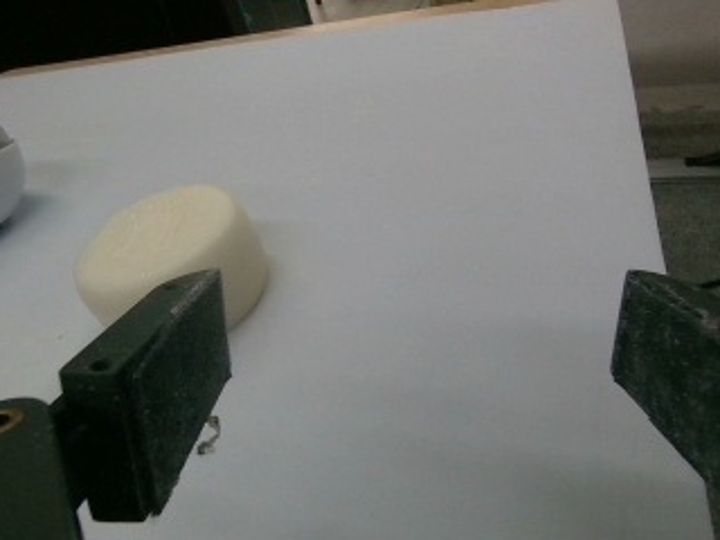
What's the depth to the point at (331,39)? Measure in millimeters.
431 mm
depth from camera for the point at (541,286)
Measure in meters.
0.162 m
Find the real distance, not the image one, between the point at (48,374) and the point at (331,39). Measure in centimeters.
35.4 cm
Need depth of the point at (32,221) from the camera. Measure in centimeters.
30.3 cm
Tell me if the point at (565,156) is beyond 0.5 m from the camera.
Nope
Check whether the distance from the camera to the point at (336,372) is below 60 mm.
Nope
